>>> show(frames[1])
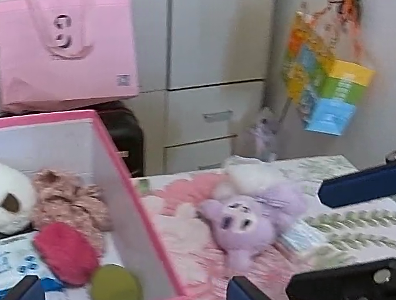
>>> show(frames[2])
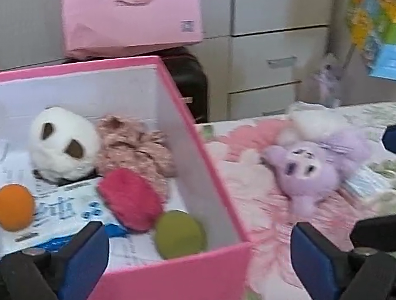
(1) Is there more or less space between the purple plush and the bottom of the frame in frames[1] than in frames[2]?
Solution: Less.
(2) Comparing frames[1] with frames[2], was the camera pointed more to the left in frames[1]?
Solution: No.
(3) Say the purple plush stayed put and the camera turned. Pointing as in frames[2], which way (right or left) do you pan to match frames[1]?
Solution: Right.
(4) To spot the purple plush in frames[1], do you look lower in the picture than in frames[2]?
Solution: Yes.
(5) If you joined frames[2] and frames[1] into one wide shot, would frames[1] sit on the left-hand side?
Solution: No.
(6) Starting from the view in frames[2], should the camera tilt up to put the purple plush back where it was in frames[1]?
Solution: Yes.
